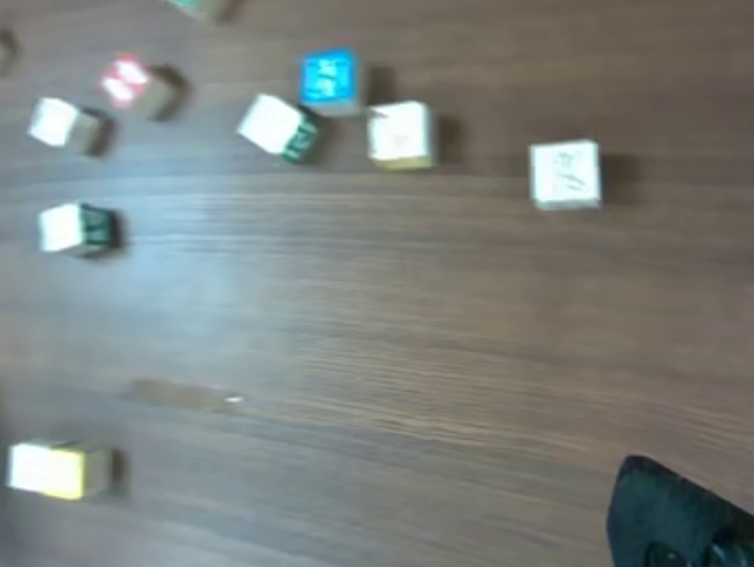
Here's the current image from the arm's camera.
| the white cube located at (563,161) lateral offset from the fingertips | 14 cm right |
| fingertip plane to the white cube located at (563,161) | 26 cm |
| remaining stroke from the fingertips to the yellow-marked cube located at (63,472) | 27 cm |
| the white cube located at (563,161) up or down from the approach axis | down |
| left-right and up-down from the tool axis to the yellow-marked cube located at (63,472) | 15 cm left; 25 cm down |
